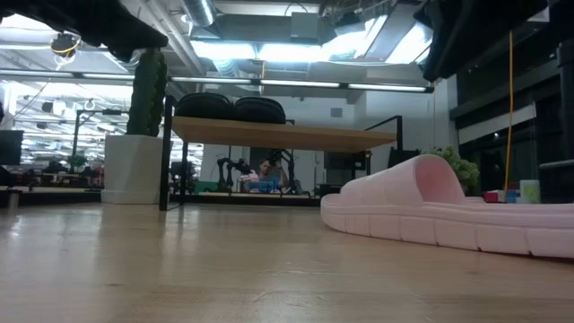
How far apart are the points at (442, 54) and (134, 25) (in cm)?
35.4
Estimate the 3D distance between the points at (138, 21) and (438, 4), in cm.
34.1
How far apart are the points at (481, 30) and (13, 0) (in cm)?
49.3
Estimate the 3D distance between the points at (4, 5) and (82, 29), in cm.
8.9
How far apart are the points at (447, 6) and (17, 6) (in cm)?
47.5
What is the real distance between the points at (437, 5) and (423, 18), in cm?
6.3
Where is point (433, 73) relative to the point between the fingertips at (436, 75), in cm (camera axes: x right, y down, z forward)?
0.3, -0.6, 1.1
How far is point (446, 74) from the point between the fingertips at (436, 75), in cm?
1.6
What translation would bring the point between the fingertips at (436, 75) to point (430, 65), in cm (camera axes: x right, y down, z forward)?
0.0, -1.2, 1.0
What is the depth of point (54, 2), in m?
0.281
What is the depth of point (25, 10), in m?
0.348
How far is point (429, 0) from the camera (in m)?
0.306
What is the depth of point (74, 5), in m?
0.323
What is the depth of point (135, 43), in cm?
37.2
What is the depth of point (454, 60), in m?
0.244
